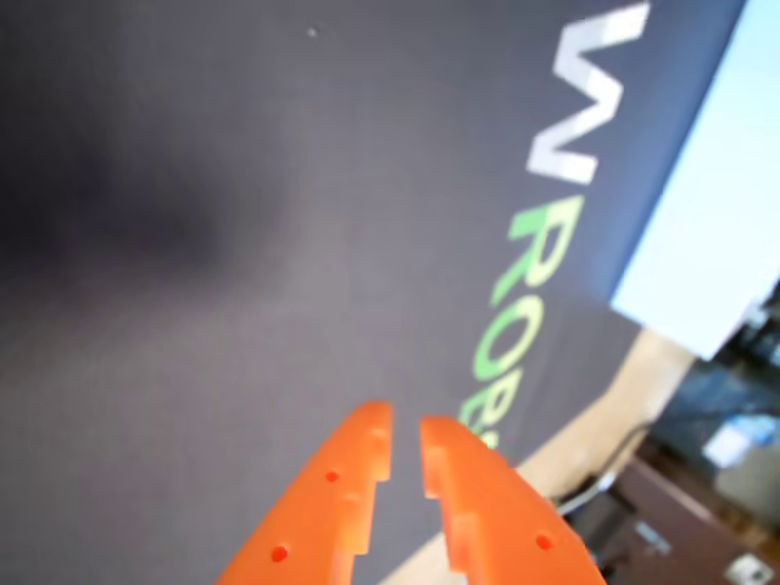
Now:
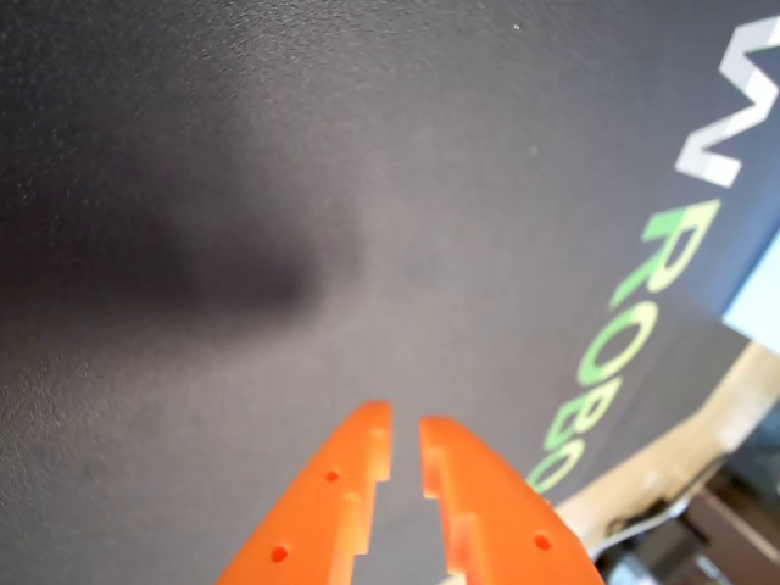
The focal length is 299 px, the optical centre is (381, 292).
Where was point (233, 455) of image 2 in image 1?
[328, 426]
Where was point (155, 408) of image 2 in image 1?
[275, 373]
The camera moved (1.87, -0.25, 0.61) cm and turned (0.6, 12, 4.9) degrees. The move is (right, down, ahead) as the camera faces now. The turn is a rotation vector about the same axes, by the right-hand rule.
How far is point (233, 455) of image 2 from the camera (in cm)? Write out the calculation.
In image 1: (328, 426)
Lens distortion: small
Without the rotation = (328, 426) rotated by (-0.6, -12, -4.9) degrees = (272, 445)
Parallax in x = 272 - 233 = 39 px
Pixels from centre = 272 - 381 = -109 px
Depth = (focal length × move right - pixels from centre × move ahead) / parallax = (299 × 1.87 - (-109) × 0.61) / 39 = (559.13 - (-66.49)) / 39 = 625.62 / 39 = 16.0 cm
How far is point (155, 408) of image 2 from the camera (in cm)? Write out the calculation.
In image 1: (275, 373)
Lens distortion: small
Without the rotation = (275, 373) rotated by (-0.6, -12, -4.9) degrees = (206, 397)
Parallax in x = 206 - 155 = 51 px
Pixels from centre = 206 - 381 = -175 px
Depth = (focal length × move right - pixels from centre × move ahead) / parallax = (299 × 1.87 - (-175) × 0.61) / 51 = (559.13 - (-106.75)) / 51 = 665.88 / 51 = 13.1 cm
